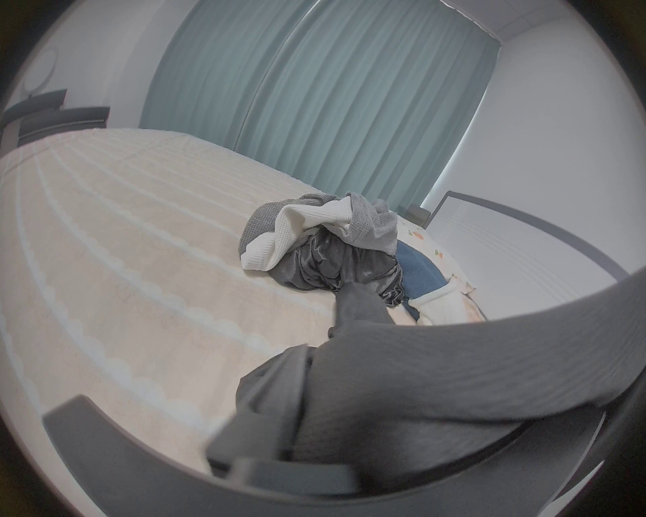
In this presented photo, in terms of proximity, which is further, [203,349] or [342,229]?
[342,229]

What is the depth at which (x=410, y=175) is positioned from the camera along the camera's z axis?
51.49 inches

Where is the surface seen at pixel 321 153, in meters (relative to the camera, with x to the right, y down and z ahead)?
(-0.004, -0.847, 1.298)

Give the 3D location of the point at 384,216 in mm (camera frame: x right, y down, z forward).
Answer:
(101, -67, 266)

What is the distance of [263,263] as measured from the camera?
0.680 ft

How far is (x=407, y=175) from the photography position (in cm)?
131.3

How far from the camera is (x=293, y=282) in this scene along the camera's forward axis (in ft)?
0.717

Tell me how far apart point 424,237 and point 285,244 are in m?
0.654

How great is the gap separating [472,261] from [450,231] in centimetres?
28.3

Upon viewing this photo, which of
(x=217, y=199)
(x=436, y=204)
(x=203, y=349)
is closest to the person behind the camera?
(x=203, y=349)

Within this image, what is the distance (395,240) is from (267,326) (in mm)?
241

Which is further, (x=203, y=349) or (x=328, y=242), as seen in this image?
(x=328, y=242)

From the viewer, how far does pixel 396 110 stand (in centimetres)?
106.1

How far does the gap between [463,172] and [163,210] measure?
1541 millimetres

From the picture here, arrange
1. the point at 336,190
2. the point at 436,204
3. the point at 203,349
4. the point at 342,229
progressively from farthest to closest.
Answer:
1. the point at 336,190
2. the point at 436,204
3. the point at 342,229
4. the point at 203,349

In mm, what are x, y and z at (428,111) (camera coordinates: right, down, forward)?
(873, -1193, 1021)

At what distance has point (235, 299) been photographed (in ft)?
0.554

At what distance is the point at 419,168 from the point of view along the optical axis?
126.9 centimetres

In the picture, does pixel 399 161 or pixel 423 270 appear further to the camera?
pixel 399 161

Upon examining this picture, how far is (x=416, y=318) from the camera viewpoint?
300 millimetres

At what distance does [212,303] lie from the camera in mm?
151

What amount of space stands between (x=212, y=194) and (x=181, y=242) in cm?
20.5

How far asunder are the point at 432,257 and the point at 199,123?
2.126 meters
